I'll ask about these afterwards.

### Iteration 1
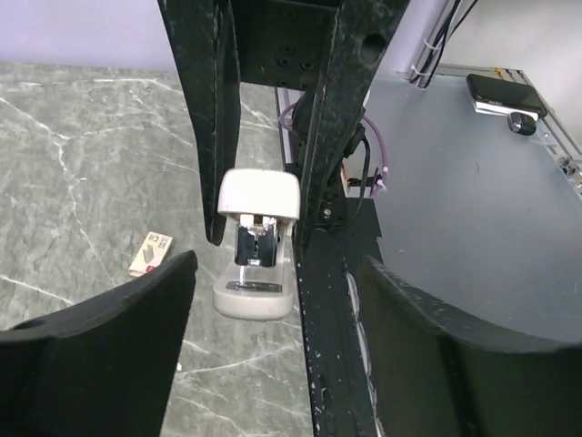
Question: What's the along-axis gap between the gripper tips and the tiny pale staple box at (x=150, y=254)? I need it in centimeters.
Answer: 15.2

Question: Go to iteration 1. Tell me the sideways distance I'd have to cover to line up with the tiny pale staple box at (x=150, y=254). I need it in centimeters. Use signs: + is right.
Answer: -16.0


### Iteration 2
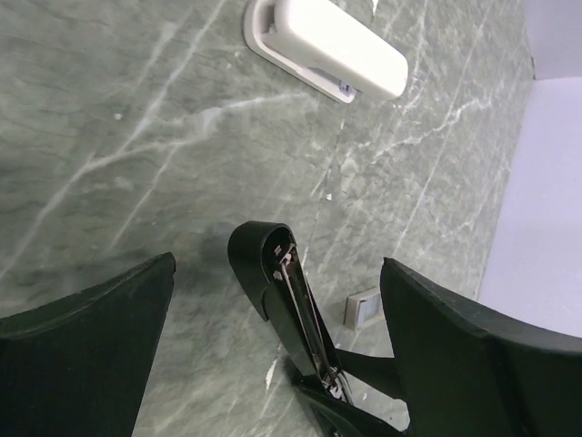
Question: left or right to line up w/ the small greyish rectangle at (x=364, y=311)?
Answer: right

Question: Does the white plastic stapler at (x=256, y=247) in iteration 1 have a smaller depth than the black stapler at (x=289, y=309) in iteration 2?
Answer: Yep

